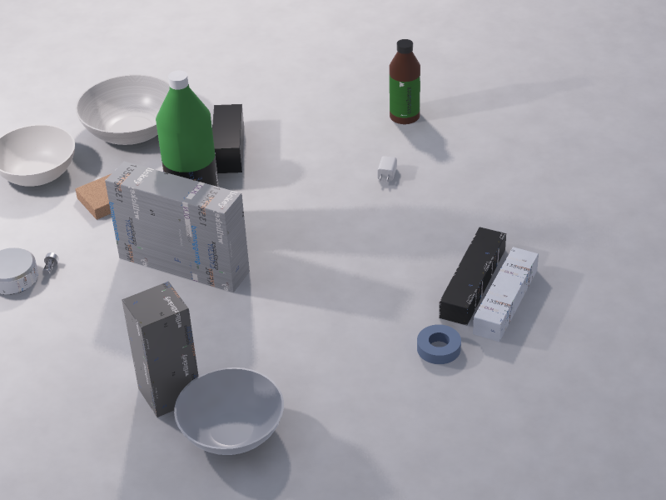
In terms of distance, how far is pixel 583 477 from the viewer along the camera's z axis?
1828mm

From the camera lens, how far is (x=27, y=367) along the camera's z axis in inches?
79.80

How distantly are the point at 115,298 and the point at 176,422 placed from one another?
346 mm

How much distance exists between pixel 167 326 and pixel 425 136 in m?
0.794

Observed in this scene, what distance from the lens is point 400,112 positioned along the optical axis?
2.463 metres

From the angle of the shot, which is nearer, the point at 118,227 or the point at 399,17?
the point at 118,227

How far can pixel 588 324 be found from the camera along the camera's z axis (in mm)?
2056

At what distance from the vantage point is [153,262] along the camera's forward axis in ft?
7.154

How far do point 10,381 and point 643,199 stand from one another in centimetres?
110.5

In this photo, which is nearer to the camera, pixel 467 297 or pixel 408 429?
pixel 408 429

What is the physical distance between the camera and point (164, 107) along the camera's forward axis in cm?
208.7

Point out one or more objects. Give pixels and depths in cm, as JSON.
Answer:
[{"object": "bowl", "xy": [229, 410], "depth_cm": 193.8}, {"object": "bottle", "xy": [405, 84], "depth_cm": 242.1}]

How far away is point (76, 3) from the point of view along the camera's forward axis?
2861 mm

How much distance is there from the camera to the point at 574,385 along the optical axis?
195.9 centimetres

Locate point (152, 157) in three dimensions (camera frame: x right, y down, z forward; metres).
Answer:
(-0.332, -0.171, 2.428)

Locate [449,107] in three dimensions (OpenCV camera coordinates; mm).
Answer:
(223, -271, 2515)

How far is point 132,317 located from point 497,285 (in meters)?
0.589

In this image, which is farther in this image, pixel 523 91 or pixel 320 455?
pixel 523 91
